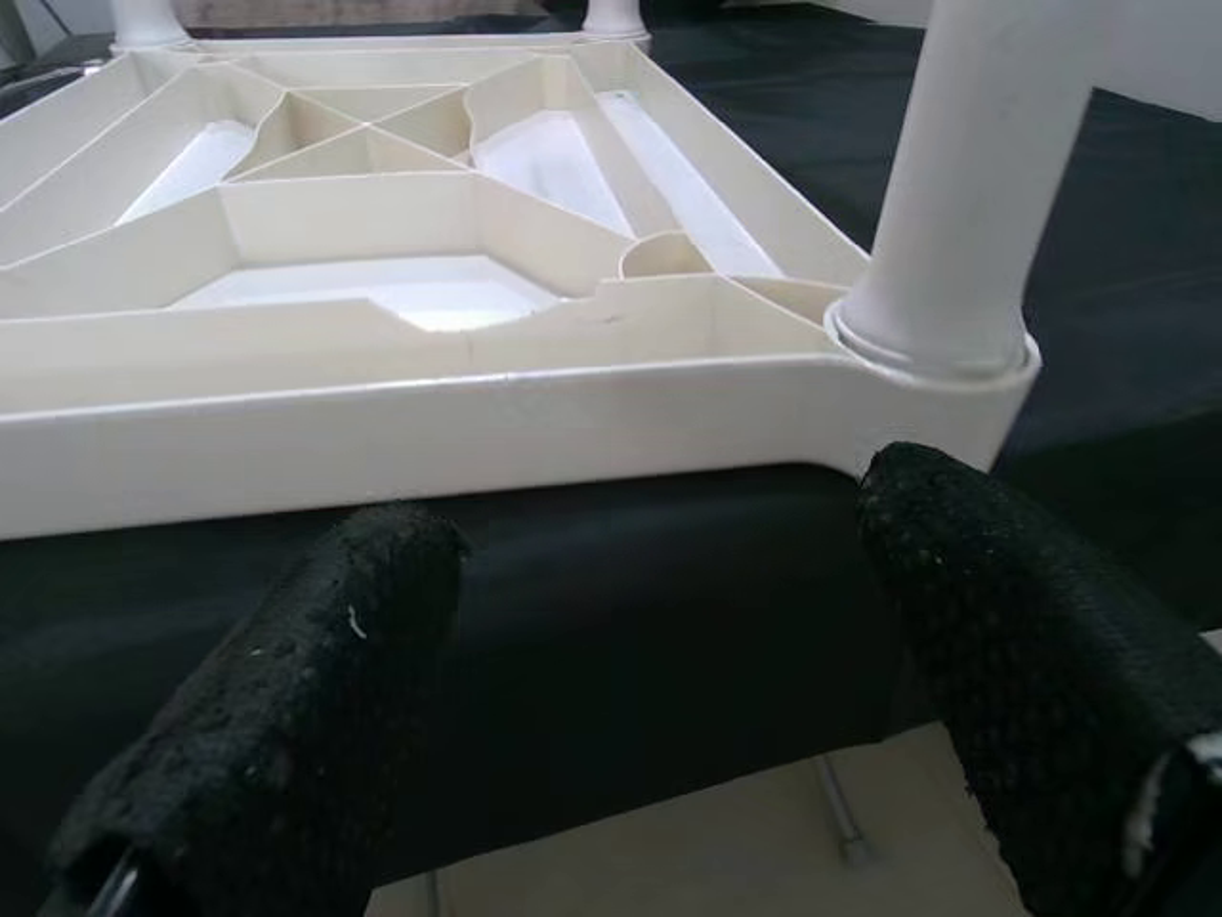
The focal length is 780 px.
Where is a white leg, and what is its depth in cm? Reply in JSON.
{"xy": [1007, 67], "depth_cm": 14.4}
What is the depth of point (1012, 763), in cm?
6.7
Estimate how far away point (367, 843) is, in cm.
6.9
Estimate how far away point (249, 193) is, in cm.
28.2
